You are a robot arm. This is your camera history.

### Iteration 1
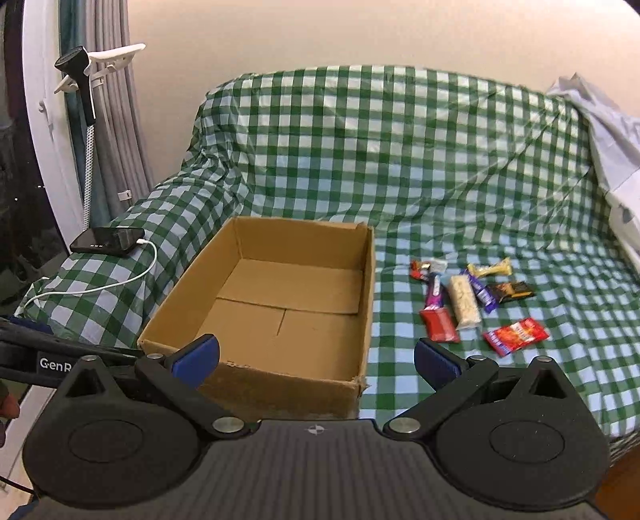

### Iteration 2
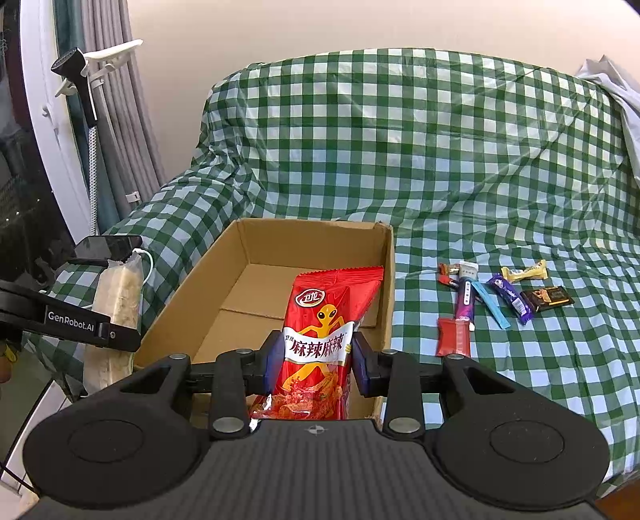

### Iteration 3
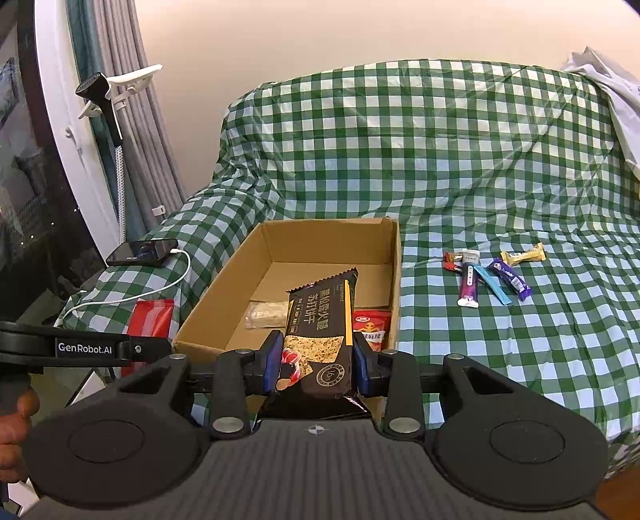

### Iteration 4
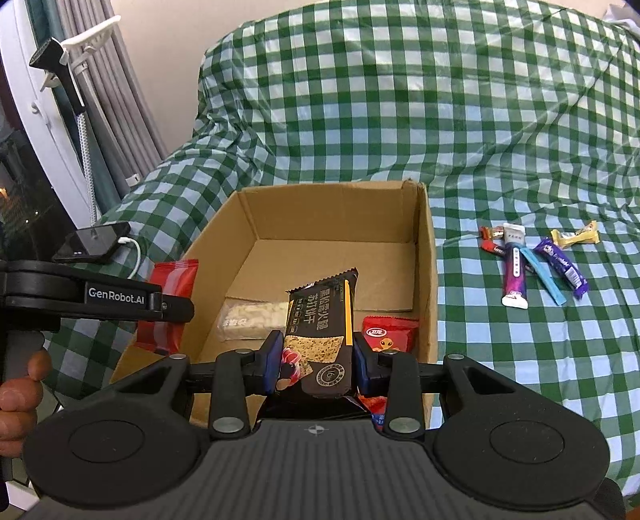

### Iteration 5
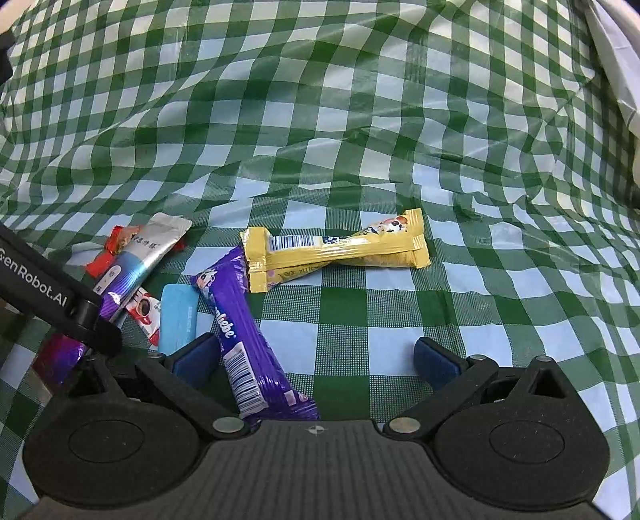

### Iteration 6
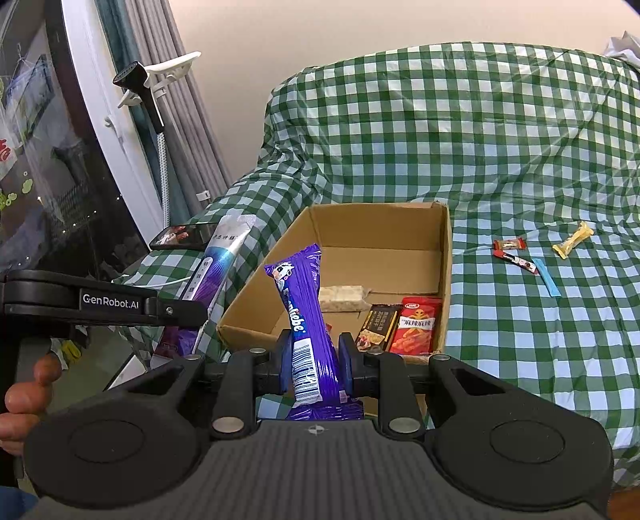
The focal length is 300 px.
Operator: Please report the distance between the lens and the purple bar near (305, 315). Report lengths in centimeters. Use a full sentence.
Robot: In this image, the depth of the purple bar near (305, 315) is roughly 13.7 cm.
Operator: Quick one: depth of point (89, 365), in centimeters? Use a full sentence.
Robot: From where the picture was taken, point (89, 365) is about 124.6 cm away.
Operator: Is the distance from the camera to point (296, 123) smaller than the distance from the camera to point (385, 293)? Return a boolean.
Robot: false
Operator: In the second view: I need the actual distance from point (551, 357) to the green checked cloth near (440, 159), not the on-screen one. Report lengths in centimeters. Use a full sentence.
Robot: A straight line from point (551, 357) to the green checked cloth near (440, 159) would be 47.5 cm long.
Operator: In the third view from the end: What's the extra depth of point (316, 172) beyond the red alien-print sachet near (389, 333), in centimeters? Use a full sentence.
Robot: Along the optical axis, point (316, 172) lies beyond the red alien-print sachet near (389, 333) by 31.1 cm.
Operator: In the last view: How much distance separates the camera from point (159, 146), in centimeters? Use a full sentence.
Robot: Relative to the camera, point (159, 146) sits at a depth of 76.7 cm.
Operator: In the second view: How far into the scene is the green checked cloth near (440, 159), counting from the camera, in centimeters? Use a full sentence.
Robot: The distance from the camera to the green checked cloth near (440, 159) is 61.1 cm.
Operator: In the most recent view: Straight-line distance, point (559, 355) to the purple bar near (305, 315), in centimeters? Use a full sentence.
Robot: The purple bar near (305, 315) lies at a distance from point (559, 355) of about 39.9 cm.
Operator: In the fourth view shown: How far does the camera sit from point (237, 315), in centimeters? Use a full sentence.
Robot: The camera is separated from point (237, 315) by 35.1 cm.
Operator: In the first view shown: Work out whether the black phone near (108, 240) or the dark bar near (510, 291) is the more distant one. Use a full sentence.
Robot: Seen from the camera, of the black phone near (108, 240) and the dark bar near (510, 291) the further one is the dark bar.
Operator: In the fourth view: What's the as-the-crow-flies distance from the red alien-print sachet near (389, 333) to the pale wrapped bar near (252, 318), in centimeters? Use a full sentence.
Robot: distance from the red alien-print sachet near (389, 333) to the pale wrapped bar near (252, 318) is roughly 15.8 cm
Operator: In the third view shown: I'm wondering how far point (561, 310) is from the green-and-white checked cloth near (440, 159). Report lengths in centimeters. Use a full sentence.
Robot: Measured in 3D, the distance from the green-and-white checked cloth near (440, 159) to point (561, 310) is 45.7 cm.
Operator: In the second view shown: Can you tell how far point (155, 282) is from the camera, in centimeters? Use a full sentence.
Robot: The range from the camera to point (155, 282) is 43.9 cm.
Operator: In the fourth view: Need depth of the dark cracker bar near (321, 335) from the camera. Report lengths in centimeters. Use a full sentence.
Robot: The depth of the dark cracker bar near (321, 335) is 13.4 cm.
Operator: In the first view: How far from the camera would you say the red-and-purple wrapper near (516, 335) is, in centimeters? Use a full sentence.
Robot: The distance from the camera to the red-and-purple wrapper near (516, 335) is 43.3 cm.
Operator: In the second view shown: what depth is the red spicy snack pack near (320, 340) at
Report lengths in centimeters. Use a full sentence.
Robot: The distance from the camera to the red spicy snack pack near (320, 340) is 13.3 cm.
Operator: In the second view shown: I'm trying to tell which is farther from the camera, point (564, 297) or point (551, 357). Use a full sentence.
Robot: As for point (564, 297) and point (551, 357), the farther away is point (564, 297).
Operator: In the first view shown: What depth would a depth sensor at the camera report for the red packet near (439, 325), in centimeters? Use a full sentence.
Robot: Relative to the camera, the red packet near (439, 325) sits at a depth of 47.4 cm.
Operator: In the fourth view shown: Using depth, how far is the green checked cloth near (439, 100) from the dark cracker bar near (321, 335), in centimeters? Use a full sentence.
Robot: The estimated distance from the dark cracker bar near (321, 335) to the green checked cloth near (439, 100) is 55.1 cm.
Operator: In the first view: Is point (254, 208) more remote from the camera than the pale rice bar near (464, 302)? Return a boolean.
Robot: true
